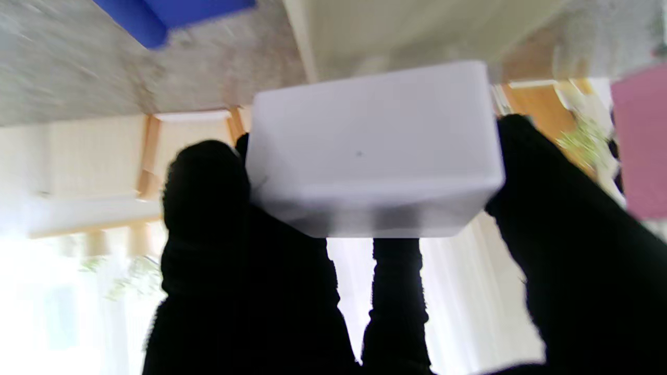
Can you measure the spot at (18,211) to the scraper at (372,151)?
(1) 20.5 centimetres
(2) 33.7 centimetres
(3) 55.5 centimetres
(3) 55.5 centimetres
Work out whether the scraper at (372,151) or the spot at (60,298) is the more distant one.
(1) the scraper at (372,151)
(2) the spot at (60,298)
(2) the spot at (60,298)
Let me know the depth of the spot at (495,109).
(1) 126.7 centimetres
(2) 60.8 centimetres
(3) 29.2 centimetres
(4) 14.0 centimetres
(2) 60.8 centimetres
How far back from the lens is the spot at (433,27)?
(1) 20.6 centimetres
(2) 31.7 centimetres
(2) 31.7 centimetres
